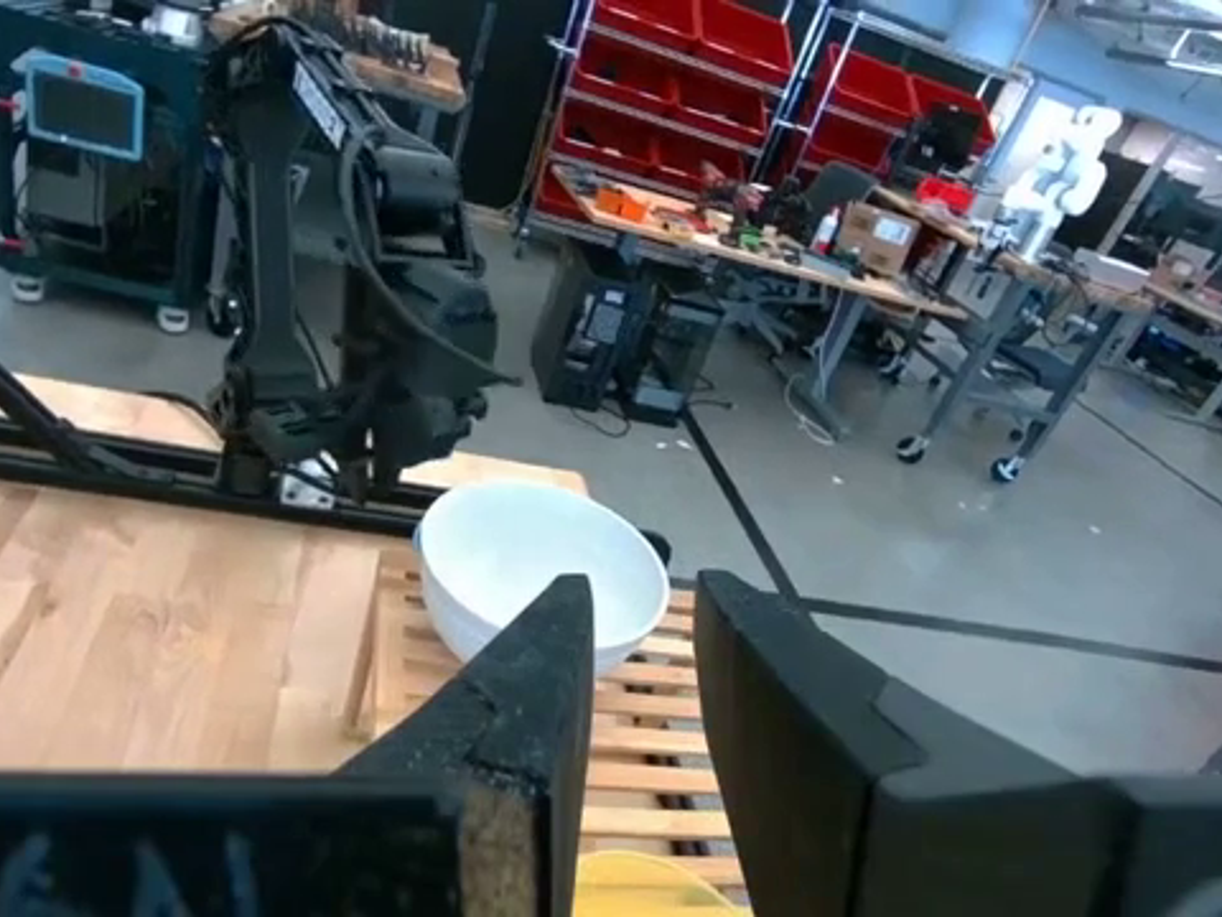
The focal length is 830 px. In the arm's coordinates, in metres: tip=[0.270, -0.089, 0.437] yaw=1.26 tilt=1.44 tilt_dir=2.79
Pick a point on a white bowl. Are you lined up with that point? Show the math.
White bowl: pixel (512, 533)
Spot straight below the gripper: below the picture
Gap right in the picture ≈ 0.025 m
Gap up in the picture ≈ 0.354 m
Picture right, in the arm's axes = (cos(yaw), sin(yaw)) = (cos(1.26), sin(1.26)) = (0.306, 0.952)
Picture up, in the arm's axes = (-sin(yaw), cos(yaw)) = (-0.952, 0.306)
Move = gap right × picture right + gap up × picture up = 0.025 × (0.306, 0.952) + 0.354 × (-0.952, 0.306) = (-0.329, 0.132) m
Goal = tip + move = (0.270, -0.089) + (-0.329, 0.132) = (-0.059, 0.043) m
Distance to move = √((-0.329)² + 0.132²) = 0.354 m
Lined up (within 0.02 m)? 0.354 ≥ 0.02, so no
